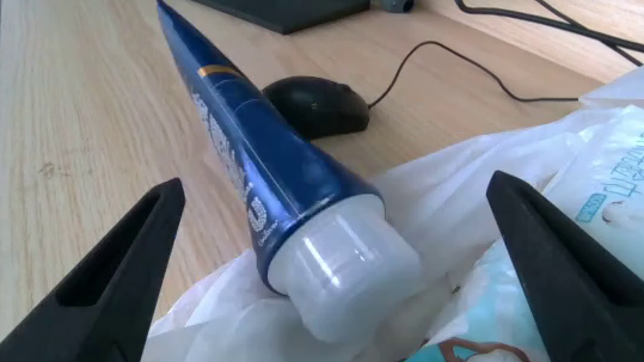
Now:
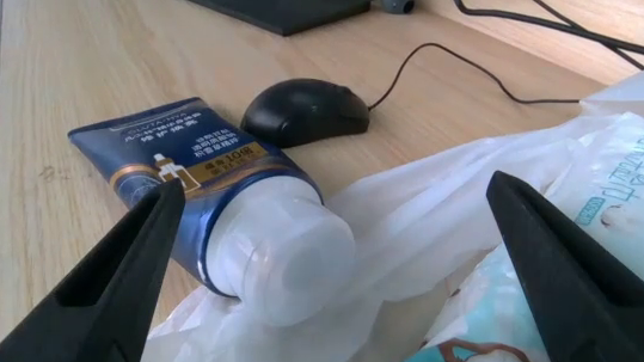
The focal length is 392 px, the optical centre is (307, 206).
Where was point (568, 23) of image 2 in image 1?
[568, 21]
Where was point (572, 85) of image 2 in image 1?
[571, 83]
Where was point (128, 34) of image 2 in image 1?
[128, 32]
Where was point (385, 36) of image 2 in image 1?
[385, 34]
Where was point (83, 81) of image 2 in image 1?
[82, 79]
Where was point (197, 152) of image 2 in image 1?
moved
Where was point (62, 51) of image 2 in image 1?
[62, 49]
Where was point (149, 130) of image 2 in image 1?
moved
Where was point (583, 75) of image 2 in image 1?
[583, 74]
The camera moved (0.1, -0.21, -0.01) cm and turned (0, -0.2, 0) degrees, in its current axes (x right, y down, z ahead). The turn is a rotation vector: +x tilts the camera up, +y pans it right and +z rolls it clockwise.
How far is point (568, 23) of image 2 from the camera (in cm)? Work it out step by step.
Match in image 1: (568, 21)
Lens distortion: small
With the camera's turn undone = (568, 21) rotated by (0, 0.2, 0) degrees = (570, 21)
Shift in x = 570 − 568 = 2 px, too small to triangulate
Estimated depth ≈ 35.3 cm
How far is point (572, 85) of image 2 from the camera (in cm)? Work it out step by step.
Match in image 1: (571, 83)
Lens distortion: small
With the camera's turn undone = (571, 83) rotated by (0, 0.2, 0) degrees = (573, 83)
Shift in y = 83 − 85 = -2 px, too small to triangulate
Estimated depth ≈ 35.7 cm
